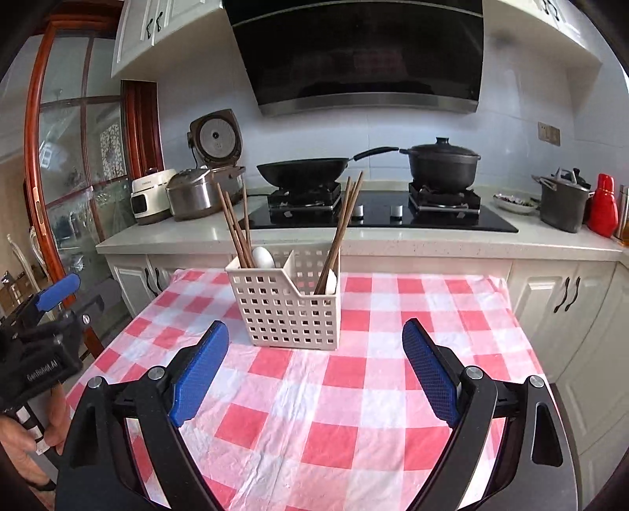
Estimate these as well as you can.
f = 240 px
- Less than 70 cm between the lens and the surface at column 370, row 374? Yes or no?
- Yes.
- Given the surface at column 221, row 212 and the surface at column 358, row 421, return the one closer to the camera.
- The surface at column 358, row 421.
- What's the spatial distance between the surface at column 221, row 212 and the surface at column 376, row 436? Answer in centimetres.
- About 89.8 cm.
- From where this photo was taken, how far away is the surface at column 247, row 433? Answer in centimetres.
- About 23.4 cm.
- The surface at column 376, row 436 and the surface at column 469, row 228: which is further from the camera?
- The surface at column 469, row 228.
- Estimate depth: the surface at column 337, row 56. Answer in centimetres.
- About 64.2 cm.
- What is the direct line distance between the surface at column 358, row 421 and the surface at column 469, row 228? Answer in centimetres.
- About 50.8 cm.
